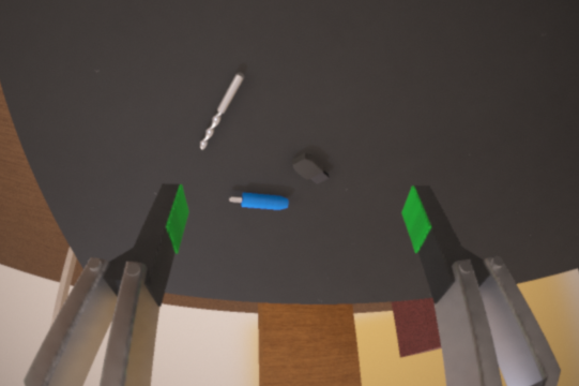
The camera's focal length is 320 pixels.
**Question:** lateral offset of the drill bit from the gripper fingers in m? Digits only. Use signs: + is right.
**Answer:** -0.042

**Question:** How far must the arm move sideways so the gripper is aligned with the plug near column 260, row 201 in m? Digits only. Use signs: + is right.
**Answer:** -0.021

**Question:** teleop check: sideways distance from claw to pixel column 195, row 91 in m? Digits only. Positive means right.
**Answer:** -0.060

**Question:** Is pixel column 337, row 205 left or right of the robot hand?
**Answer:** right

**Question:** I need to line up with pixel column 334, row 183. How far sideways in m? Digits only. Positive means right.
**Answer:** 0.042

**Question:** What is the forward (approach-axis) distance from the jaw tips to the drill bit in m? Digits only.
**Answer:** 0.078

